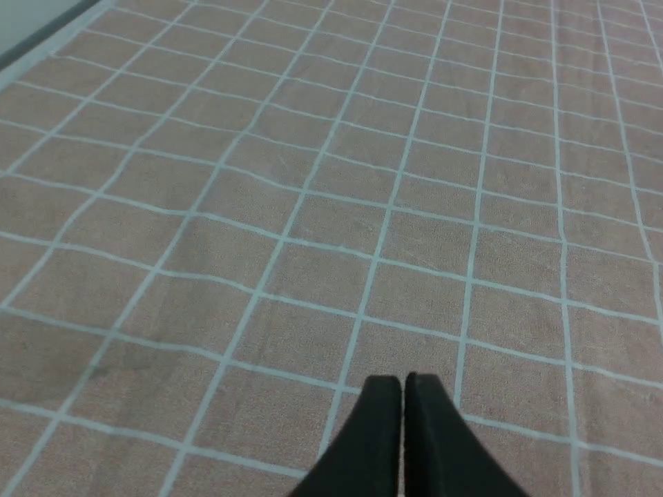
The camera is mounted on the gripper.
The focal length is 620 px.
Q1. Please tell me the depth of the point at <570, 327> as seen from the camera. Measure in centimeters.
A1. 29.0 cm

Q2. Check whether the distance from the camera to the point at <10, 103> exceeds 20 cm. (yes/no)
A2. yes

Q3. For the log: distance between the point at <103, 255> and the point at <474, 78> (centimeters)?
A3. 30.2 cm

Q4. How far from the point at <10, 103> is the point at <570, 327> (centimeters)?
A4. 33.7 cm

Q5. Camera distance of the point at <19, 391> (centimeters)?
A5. 24.4 cm

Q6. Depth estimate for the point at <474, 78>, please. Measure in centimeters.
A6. 46.8 cm

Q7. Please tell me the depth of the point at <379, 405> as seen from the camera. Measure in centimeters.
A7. 9.9 cm

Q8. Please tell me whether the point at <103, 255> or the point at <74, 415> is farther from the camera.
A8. the point at <103, 255>

